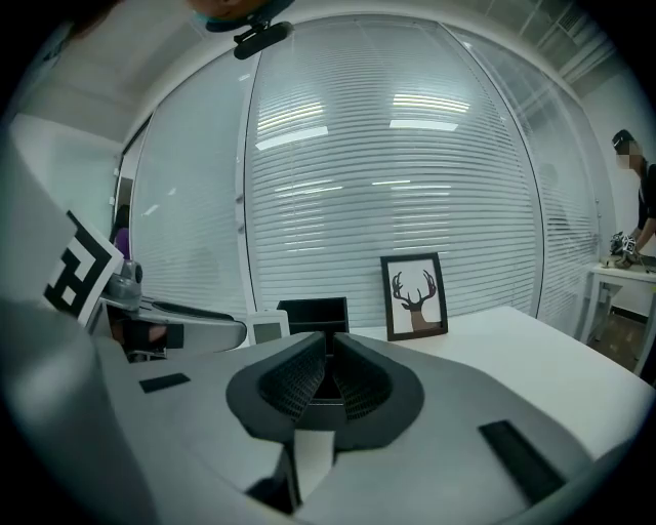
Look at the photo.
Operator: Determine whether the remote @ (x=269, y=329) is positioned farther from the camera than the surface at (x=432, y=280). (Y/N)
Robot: N.
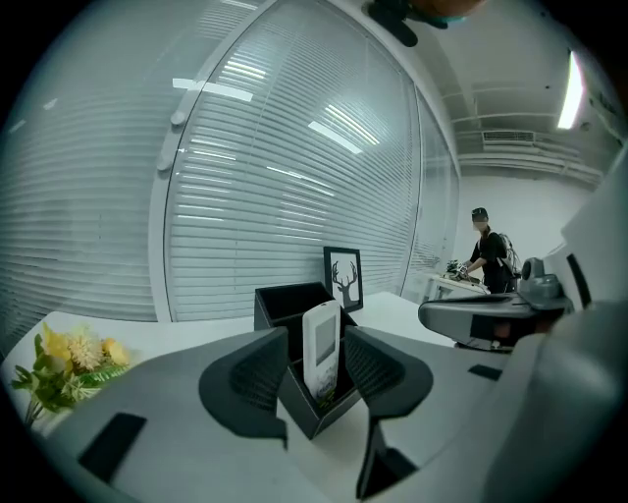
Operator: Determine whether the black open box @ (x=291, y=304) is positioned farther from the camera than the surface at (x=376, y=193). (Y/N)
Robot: N.
